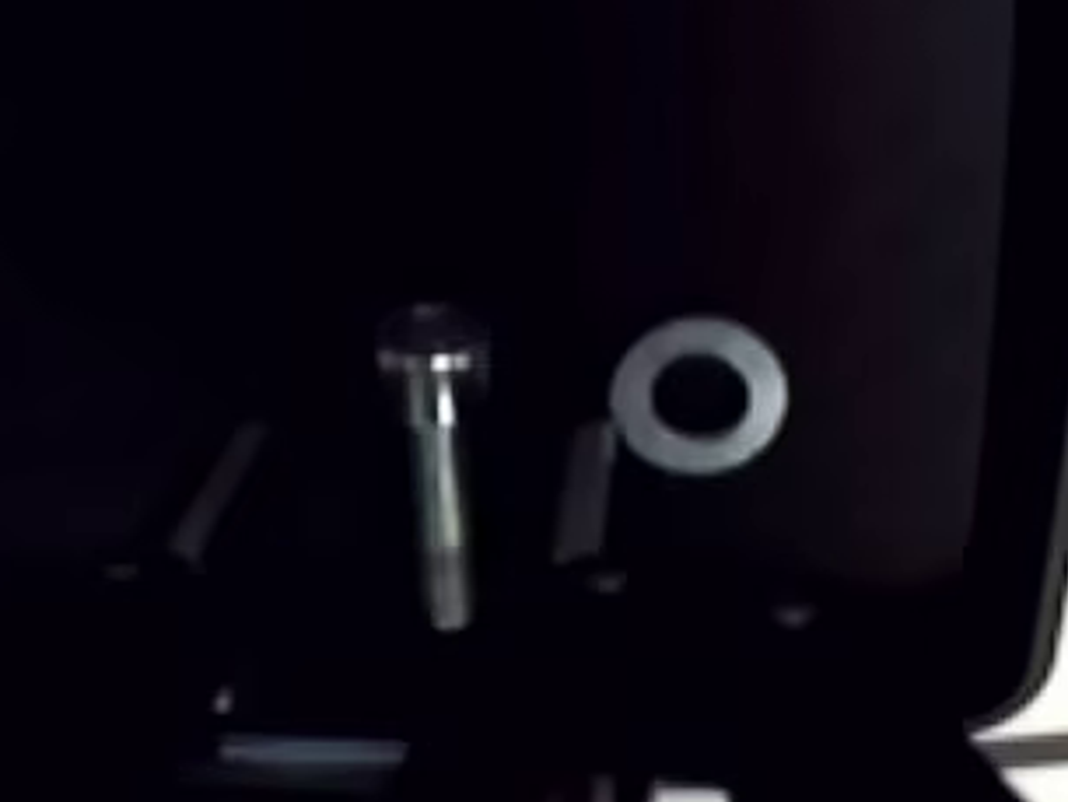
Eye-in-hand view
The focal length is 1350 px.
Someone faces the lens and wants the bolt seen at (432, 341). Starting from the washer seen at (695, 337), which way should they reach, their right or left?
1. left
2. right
2

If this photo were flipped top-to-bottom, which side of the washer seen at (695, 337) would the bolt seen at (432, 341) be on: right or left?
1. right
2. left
2

